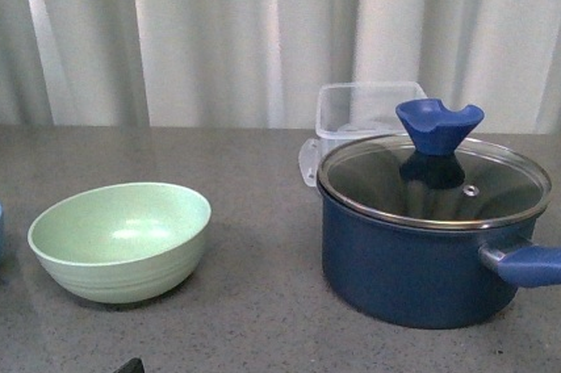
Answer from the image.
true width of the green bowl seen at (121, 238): 123 mm
